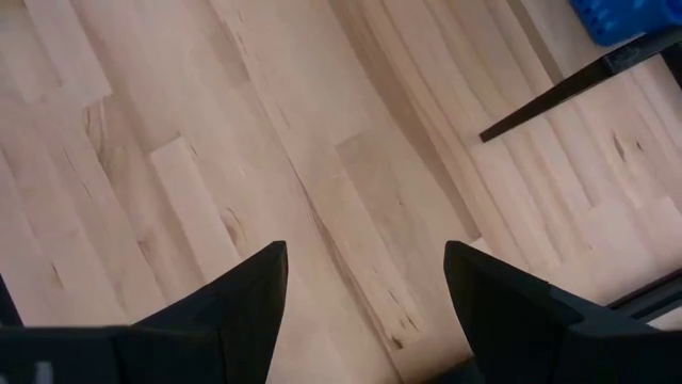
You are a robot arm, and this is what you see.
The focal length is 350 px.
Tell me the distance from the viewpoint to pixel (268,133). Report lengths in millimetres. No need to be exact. Measured from the camera, pixel (268,133) is 366 mm away.
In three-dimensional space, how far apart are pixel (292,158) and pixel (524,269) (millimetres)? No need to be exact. Measured in 3D, the distance from pixel (292,158) to pixel (524,269) is 264 mm.
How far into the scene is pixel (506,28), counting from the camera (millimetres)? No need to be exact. The image puts pixel (506,28) at a depth of 361 mm.
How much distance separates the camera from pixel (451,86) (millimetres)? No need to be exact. In this image, the depth of pixel (451,86) is roughly 361 mm.
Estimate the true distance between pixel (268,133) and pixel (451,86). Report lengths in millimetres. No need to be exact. The Euclidean distance from pixel (268,133) to pixel (451,86) measures 198 mm.
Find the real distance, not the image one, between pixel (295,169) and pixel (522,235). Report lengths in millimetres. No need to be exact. The segment joining pixel (295,169) and pixel (522,235) has a length of 242 mm.
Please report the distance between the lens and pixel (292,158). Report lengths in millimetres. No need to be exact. As far as I can tell, pixel (292,158) is 364 mm from the camera.
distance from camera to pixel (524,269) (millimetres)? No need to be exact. In this image, the depth of pixel (524,269) is roughly 350 mm.
